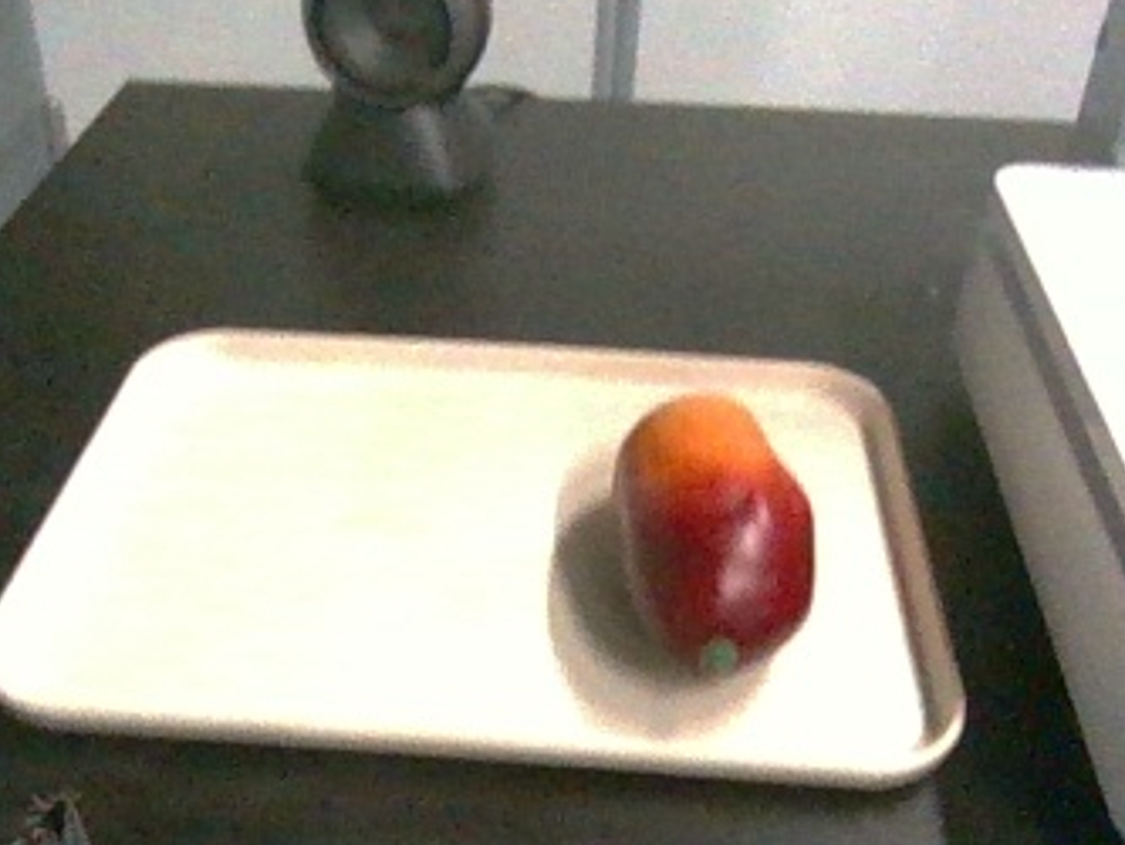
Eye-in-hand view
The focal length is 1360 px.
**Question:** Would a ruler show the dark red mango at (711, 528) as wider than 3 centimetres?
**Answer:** Yes.

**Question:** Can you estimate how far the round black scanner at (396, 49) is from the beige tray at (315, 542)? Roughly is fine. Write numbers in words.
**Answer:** Thirty-one centimetres.

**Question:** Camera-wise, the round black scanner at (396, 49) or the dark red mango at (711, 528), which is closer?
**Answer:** The dark red mango.

